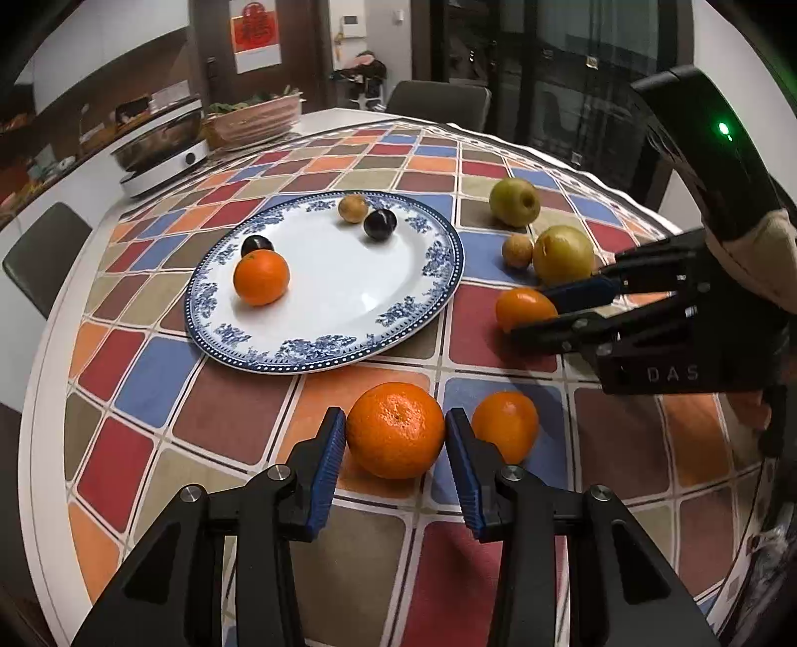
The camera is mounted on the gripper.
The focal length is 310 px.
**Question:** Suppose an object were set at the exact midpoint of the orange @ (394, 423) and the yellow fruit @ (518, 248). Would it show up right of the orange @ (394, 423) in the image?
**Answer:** yes

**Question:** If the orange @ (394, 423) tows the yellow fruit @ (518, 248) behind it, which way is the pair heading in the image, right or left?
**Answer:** left

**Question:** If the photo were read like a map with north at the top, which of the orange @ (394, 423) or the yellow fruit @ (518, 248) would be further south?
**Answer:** the orange

